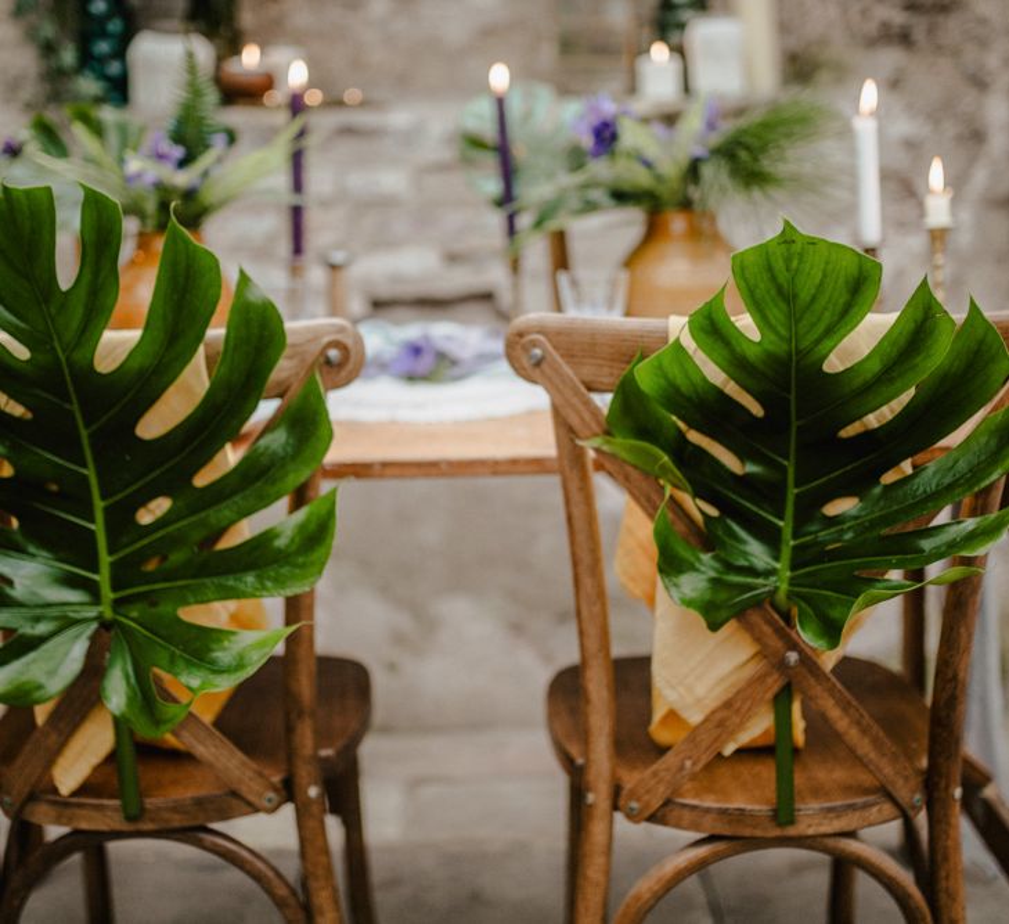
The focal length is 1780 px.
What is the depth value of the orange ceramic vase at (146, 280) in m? 2.16 m
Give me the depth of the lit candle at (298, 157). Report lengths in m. 2.28 m
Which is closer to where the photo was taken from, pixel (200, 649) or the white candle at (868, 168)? pixel (200, 649)
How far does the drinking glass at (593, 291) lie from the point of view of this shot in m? 2.27 m
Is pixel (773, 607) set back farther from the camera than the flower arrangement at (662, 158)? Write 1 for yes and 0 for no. 0
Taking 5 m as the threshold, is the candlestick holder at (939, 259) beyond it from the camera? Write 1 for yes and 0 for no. 0
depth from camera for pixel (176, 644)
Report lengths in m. 1.66 m
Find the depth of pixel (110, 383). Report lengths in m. 1.61 m
